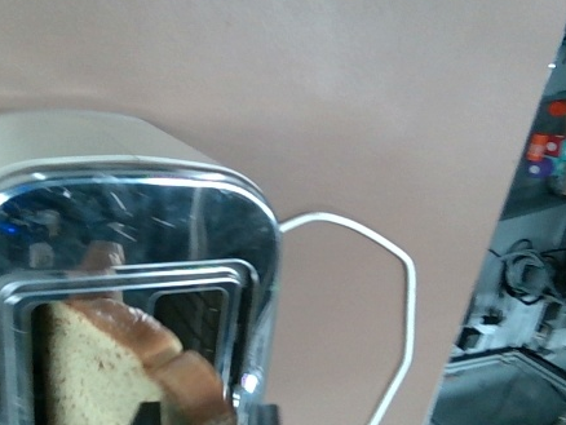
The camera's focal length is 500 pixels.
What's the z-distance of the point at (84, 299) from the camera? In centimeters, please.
20.3 cm
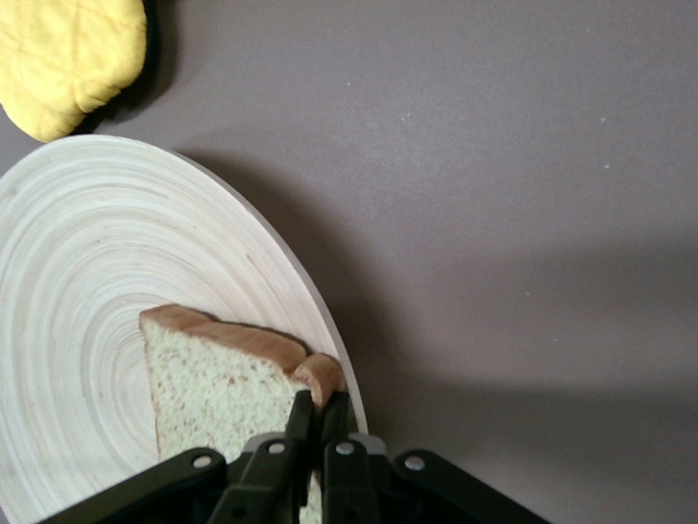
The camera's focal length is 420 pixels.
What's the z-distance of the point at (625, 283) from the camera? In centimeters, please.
15.4 cm
